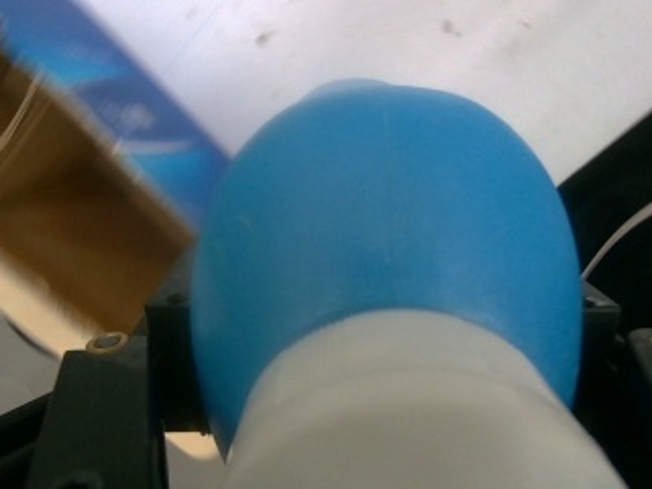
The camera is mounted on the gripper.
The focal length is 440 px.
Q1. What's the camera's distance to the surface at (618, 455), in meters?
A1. 0.081 meters

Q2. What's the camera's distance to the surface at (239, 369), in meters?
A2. 0.079 meters

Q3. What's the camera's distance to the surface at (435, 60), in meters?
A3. 0.351 meters

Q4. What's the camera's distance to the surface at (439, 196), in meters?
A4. 0.078 meters

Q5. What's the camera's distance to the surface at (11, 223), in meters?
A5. 0.261 meters

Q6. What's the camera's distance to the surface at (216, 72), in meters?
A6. 0.355 meters

